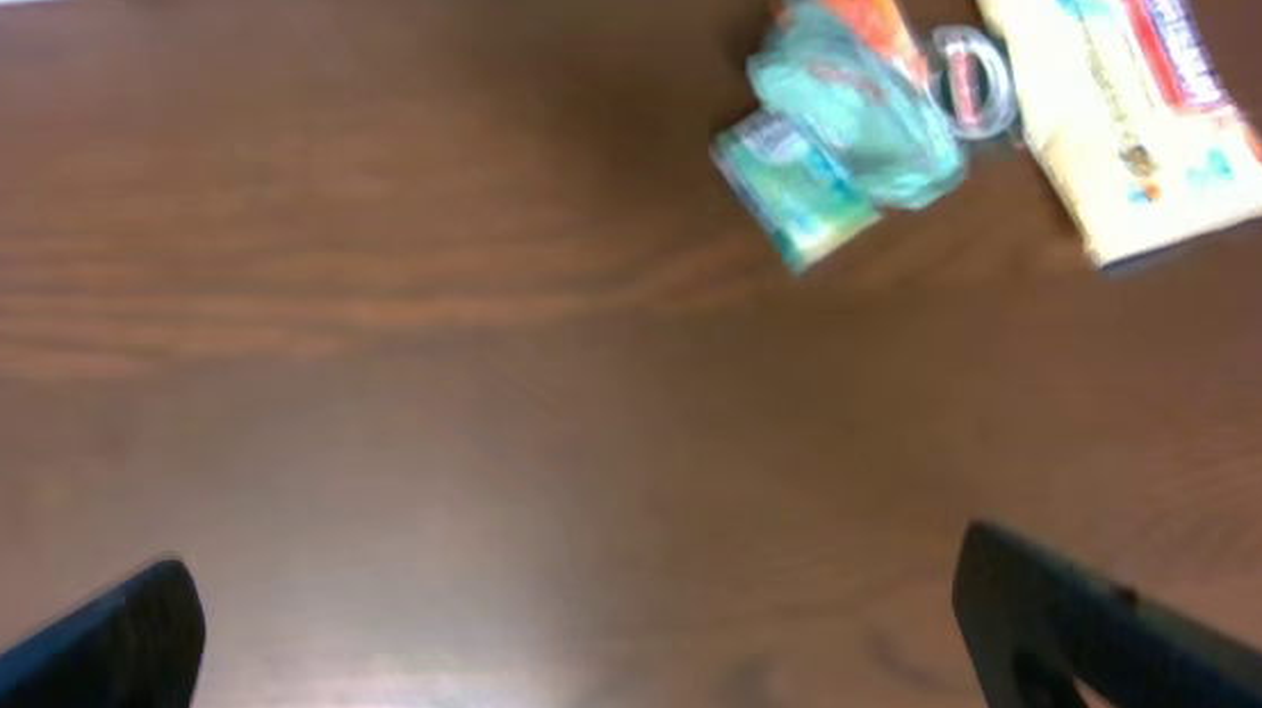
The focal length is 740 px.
In camera coordinates, the green snack bag has a depth of 0.385 m.
The breadth of the green snack bag is about 0.046 m.
Seen from the camera, the yellow snack packet at (1158, 160) lies at a depth of 0.370 m.
